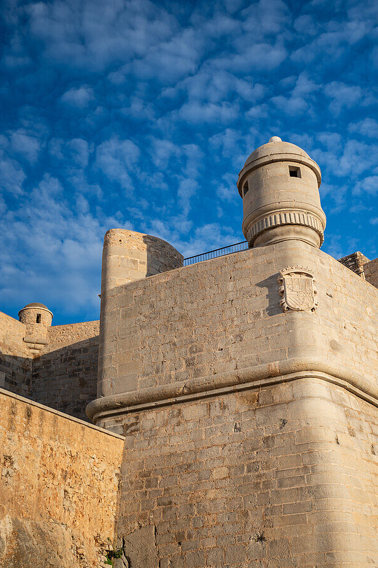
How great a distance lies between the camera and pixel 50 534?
8.09 m

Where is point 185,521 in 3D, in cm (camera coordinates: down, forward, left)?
(338, 905, 5)

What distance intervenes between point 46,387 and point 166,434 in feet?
20.9

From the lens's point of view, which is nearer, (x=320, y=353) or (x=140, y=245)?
(x=320, y=353)

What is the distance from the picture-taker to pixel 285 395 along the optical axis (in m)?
9.28

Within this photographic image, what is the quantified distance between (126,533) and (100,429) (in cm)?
156

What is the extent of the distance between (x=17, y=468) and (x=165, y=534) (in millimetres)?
2466

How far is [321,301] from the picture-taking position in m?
10.2

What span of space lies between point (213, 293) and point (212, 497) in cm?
335

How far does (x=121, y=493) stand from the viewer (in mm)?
9858

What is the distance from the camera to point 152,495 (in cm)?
958

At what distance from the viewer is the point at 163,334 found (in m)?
10.9

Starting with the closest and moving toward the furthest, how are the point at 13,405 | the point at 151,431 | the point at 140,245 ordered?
the point at 13,405, the point at 151,431, the point at 140,245

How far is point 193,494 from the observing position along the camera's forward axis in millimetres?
9218

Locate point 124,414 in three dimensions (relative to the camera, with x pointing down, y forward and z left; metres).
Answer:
(2.17, 10.67, 1.08)

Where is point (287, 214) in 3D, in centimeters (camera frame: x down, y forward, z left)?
(-120, 1105, -171)

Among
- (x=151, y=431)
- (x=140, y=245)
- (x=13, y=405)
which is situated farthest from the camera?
(x=140, y=245)

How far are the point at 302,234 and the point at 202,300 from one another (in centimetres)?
207

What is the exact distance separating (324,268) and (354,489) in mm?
3681

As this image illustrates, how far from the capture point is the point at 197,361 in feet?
33.7

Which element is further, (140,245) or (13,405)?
(140,245)

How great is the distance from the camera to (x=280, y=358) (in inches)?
375

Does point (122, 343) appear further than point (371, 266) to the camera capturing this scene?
No
